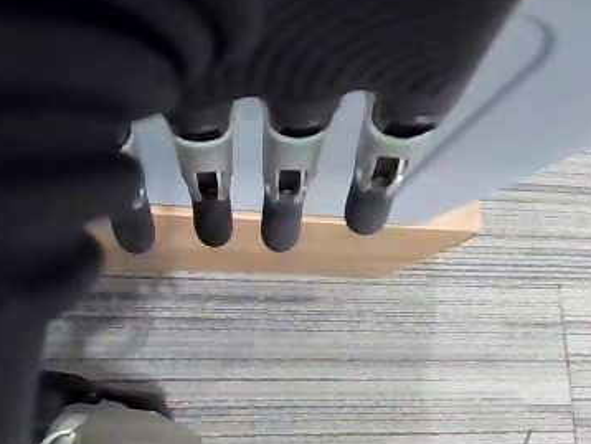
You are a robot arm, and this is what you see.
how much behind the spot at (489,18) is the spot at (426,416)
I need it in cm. 53.6
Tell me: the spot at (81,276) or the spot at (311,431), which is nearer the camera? spot at (81,276)
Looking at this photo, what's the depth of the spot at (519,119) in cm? 28.9
